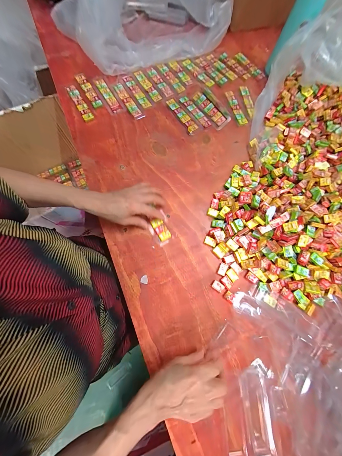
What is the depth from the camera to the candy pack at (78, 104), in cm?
44.4
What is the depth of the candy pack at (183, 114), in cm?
46.1
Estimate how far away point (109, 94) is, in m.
0.453
